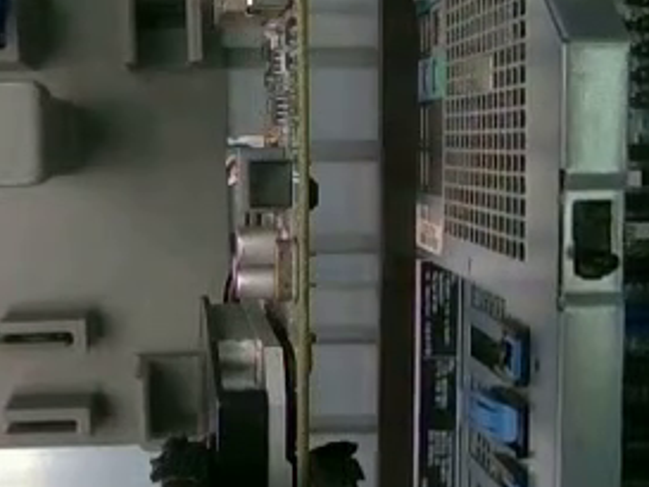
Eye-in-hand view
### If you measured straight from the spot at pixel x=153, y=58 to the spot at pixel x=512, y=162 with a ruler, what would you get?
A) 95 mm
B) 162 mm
B)

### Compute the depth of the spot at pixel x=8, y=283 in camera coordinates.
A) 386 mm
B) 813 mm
A)

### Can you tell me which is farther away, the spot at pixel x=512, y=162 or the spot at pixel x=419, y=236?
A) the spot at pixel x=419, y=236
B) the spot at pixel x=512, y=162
A)

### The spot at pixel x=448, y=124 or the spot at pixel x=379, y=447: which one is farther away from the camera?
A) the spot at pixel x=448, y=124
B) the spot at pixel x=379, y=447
B)

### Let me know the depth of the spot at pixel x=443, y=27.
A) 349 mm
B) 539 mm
A)

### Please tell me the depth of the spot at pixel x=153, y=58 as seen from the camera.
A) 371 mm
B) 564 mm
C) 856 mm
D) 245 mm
A)

